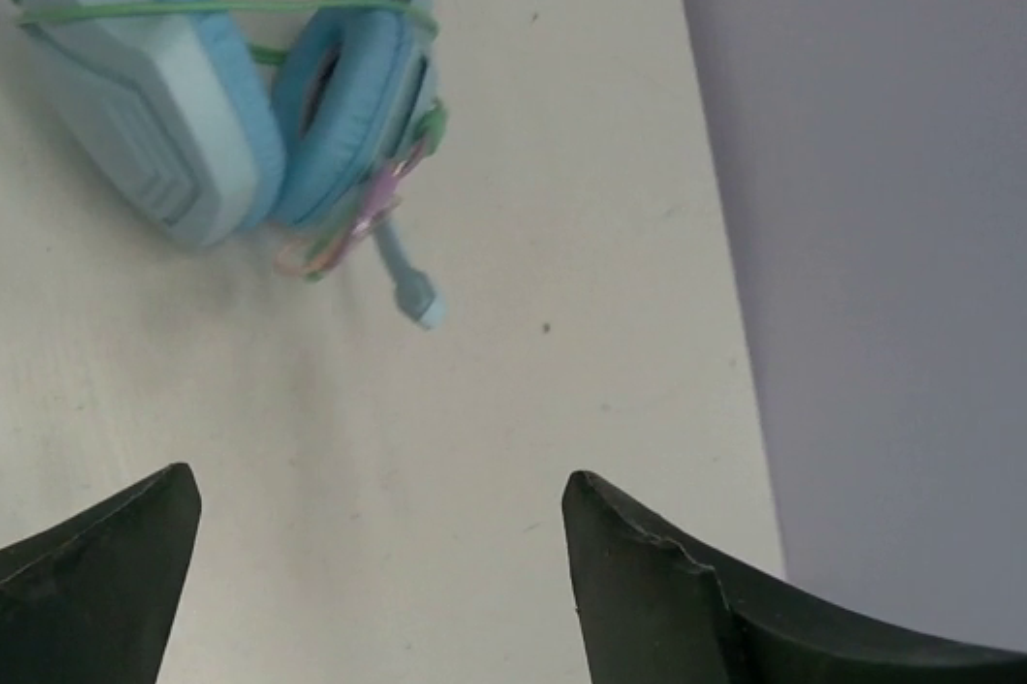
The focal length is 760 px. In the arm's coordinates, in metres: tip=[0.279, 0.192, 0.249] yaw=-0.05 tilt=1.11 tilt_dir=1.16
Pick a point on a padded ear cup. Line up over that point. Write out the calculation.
Padded ear cup: pixel (361, 43)
Spot straight below the gripper: (99, 485)
Offset right in the image ≈ 0.076 m
Offset up in the image ≈ 0.189 m
Image right, in the arm's axes = (cos(yaw), sin(yaw)) = (cos(-0.05), sin(-0.05)) = (0.999, -0.050)
Image up, in the arm's axes = (-sin(yaw), cos(yaw)) = (0.050, 0.999)
Move = offset right × image right + offset up × image up = 0.076 × (0.999, -0.050) + 0.189 × (0.050, 0.999) = (0.085, 0.185) m
New position = tip + move = (0.279, 0.192) + (0.085, 0.185) = (0.364, 0.377) m
Length of the move = √(0.085² + 0.185²) = 0.204 m
Lined up before the move (within 0.02 m)? 0.204 ≥ 0.02, so no
